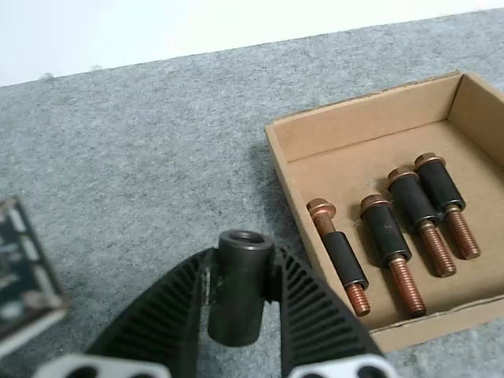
Tell me how wide the black sleeve at (239,294) is. Answer in millimetres.
Answer:
22 mm.
What's the camera's distance to the box at (370,130)?
(1) 461 mm (2) 267 mm (3) 796 mm
Answer:
(2)
What is the length of the black sleeve at (239,294) at its widest or tallest, whichever is longer?
(1) 19 mm (2) 40 mm
Answer:
(2)
How far apart, point to point, are the black sleeve at (239,294) and the box at (370,130)?
(1) 44 mm (2) 91 mm (3) 399 mm (4) 191 mm
Answer:
(4)
